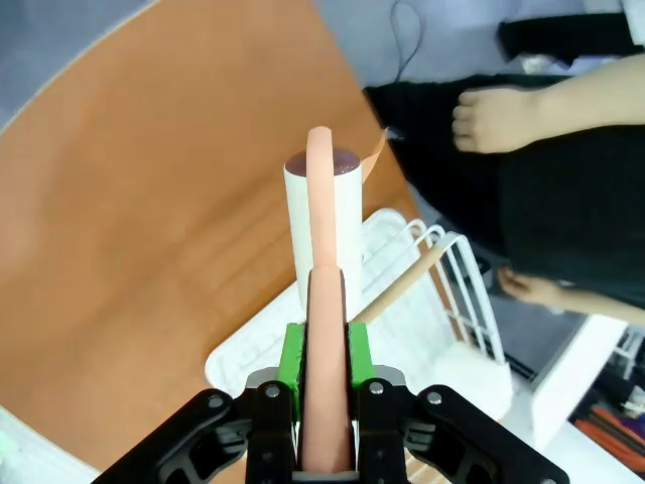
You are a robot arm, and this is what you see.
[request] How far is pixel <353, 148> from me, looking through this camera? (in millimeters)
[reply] It's 420 mm away.
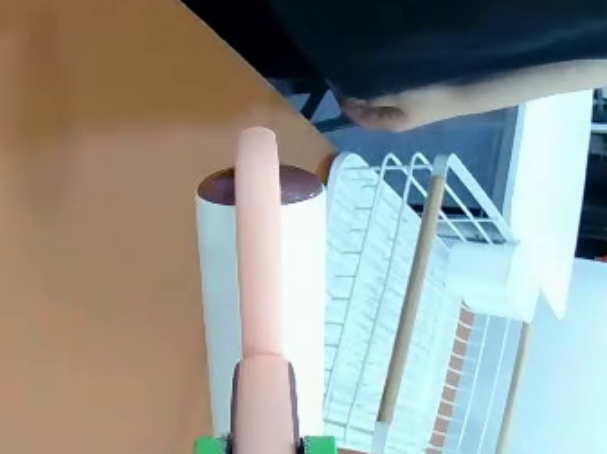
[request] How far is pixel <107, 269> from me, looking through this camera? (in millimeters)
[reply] It's 467 mm away.
